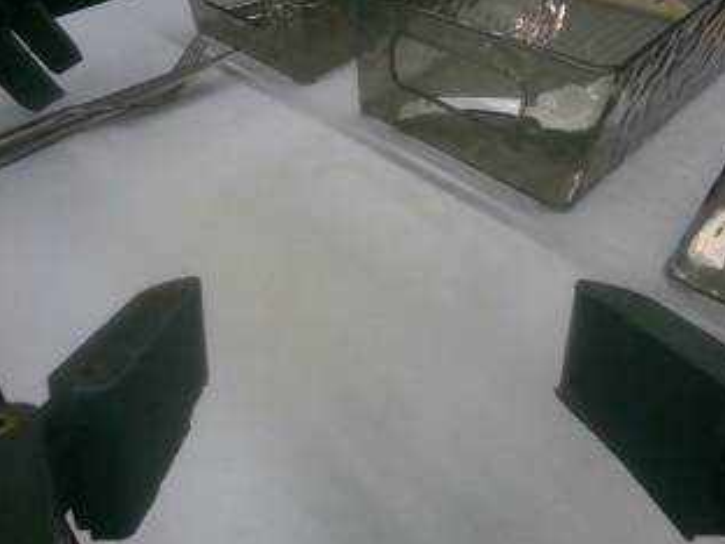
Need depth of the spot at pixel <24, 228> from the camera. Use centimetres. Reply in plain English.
Roughly 26.5 centimeters from the viewpoint.
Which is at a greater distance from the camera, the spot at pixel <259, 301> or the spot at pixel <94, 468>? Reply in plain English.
The spot at pixel <259, 301> is the more distant one.
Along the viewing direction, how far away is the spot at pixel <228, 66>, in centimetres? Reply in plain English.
Looks like 37.8 centimeters.
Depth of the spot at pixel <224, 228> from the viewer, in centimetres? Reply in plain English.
That's 26.0 centimeters.
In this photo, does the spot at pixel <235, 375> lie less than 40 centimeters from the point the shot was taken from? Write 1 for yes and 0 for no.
1
